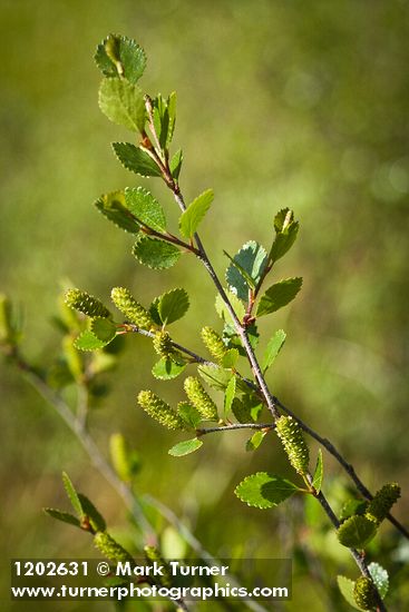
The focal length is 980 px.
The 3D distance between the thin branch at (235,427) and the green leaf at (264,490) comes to 0.02 m.
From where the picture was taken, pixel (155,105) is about 0.26 m away.
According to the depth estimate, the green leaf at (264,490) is 0.26 m from the camera.
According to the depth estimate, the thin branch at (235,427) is 0.26 m from the camera.
